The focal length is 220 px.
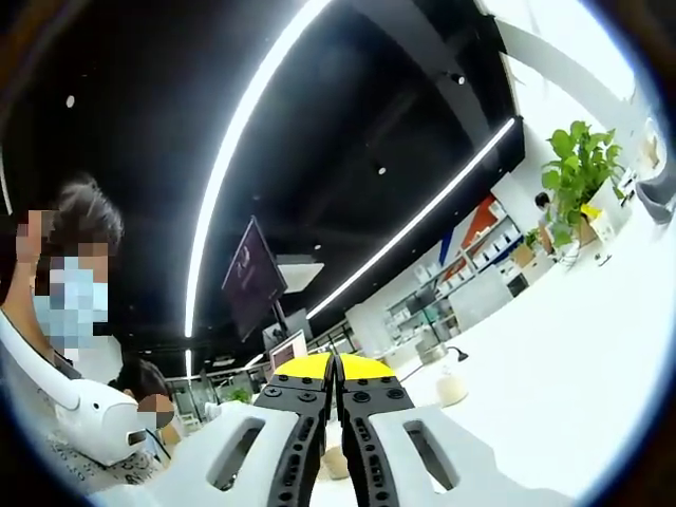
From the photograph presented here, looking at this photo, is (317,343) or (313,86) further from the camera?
(317,343)

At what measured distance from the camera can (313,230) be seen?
11.221 ft

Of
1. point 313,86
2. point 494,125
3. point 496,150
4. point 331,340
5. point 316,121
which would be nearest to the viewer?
point 313,86

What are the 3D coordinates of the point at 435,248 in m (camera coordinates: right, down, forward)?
(2.579, -0.088, 5.303)

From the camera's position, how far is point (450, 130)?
105.35 inches

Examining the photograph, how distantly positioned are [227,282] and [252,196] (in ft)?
5.437

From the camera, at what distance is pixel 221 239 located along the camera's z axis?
2.796 metres

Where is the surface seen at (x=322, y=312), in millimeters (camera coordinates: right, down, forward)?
(-288, 1417, 5141)

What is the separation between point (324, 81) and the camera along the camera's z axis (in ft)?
5.536

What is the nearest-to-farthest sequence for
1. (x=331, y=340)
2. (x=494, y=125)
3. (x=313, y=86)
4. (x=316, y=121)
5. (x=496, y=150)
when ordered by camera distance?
1. (x=313, y=86)
2. (x=316, y=121)
3. (x=494, y=125)
4. (x=496, y=150)
5. (x=331, y=340)

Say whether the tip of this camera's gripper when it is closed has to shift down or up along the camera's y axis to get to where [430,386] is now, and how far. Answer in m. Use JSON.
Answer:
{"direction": "down", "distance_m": 0.307}

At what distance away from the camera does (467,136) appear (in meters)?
2.850

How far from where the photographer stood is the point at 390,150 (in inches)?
106.72

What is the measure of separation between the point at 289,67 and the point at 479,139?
10.905 feet

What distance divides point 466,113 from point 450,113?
1.175 ft

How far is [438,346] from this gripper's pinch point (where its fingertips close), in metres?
0.303

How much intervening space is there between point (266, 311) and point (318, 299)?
4.276m

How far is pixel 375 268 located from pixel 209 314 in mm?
3845

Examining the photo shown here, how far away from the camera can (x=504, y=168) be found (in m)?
3.830

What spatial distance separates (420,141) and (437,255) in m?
3.283

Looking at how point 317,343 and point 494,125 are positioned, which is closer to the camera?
point 494,125

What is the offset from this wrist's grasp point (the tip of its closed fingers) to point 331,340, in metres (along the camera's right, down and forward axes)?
(-0.102, 2.088, 4.982)

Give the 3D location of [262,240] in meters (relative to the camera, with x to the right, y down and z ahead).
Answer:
(-0.292, -0.048, 0.867)

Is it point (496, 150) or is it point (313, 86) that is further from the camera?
point (496, 150)

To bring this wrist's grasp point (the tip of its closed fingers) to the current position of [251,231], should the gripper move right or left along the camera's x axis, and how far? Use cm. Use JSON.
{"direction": "left", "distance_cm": 37.0}

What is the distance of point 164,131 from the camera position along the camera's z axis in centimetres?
137.8

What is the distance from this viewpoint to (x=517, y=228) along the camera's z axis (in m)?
3.599
